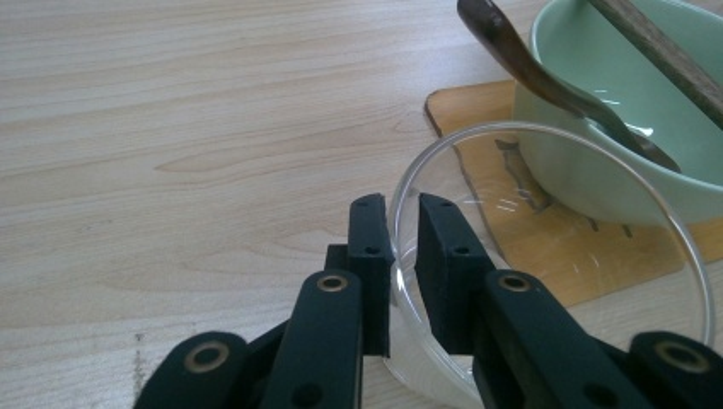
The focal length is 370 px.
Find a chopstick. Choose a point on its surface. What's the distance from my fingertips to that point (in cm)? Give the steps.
Where the fingertips would meet: at (394, 228), depth ~ 11.4 cm
Chopstick: at (636, 28), depth ~ 15.5 cm
Ahead = object depth - fingertip depth = 15.5 - 11.4 = 4.1 cm
Right of the fingertips ~ 10.6 cm
Down from the fingertips ~ -8.2 cm
Total distance = sqrt(ahead**2 + right**2 + down**2) = sqrt(4.1**2 + 10.6**2 + (-8.2)**2) = 14.0 cm
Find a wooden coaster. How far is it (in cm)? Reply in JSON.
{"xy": [594, 258], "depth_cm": 17.6}
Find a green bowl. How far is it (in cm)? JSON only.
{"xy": [584, 51], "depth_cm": 19.5}
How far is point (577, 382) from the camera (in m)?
0.049
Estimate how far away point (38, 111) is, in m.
0.195
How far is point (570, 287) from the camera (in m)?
0.168
